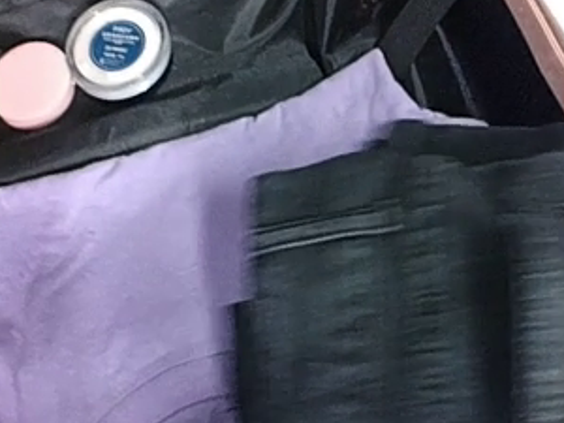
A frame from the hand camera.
From the camera, how far is the purple shirt at (70, 352)? Report lengths in centimetres.
31.0 centimetres.
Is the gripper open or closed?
The gripper's state cannot be determined, as no fingers or jaws are visible.
Tell me how far it is between the purple shirt at (70, 352) and pixel (337, 140). Report lengths in centimetres.
18.3 centimetres.
Estimate the distance that separates the dark grey garment at (559, 371) and the pink round tin at (29, 85). Report lengths in centimetres.
32.9 centimetres.
Report the depth value at the pink round tin at (29, 85). Report lengths in centimetres.
36.7 centimetres.
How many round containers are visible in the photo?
Two round containers are visible.
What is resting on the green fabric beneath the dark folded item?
That fabric is purple, not green.
